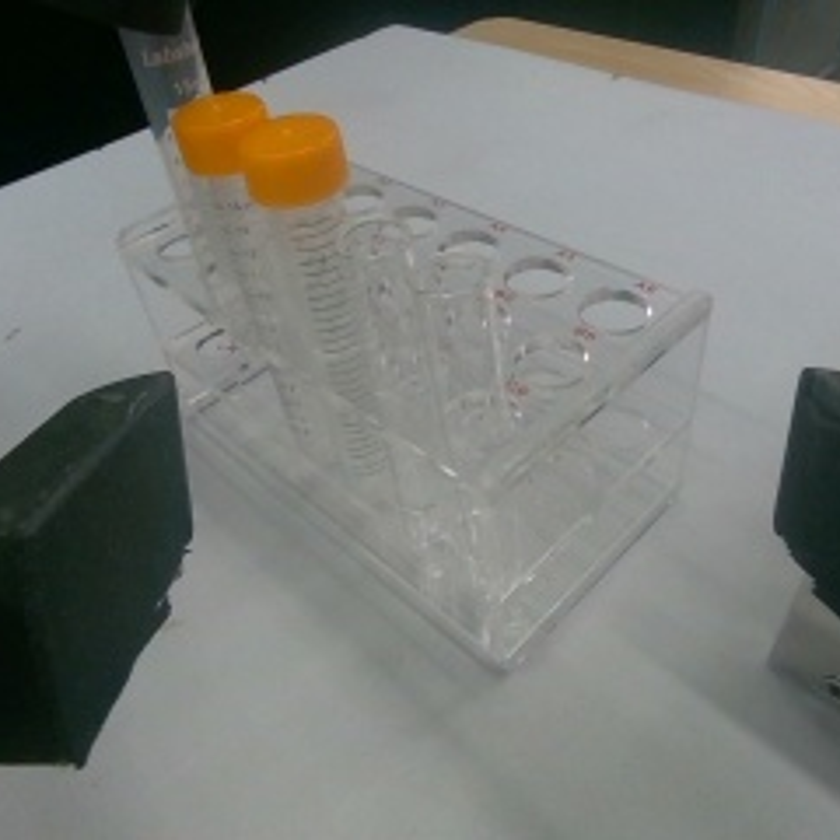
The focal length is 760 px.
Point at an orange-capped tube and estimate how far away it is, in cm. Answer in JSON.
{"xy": [292, 159], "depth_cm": 14.6}
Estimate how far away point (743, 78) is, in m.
0.49
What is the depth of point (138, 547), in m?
0.08
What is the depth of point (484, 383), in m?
0.17
